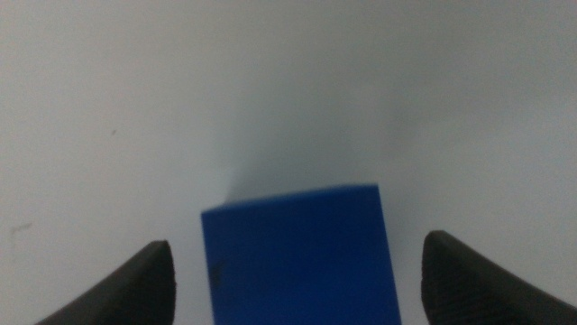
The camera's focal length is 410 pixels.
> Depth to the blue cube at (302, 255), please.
Around 4.8 in.
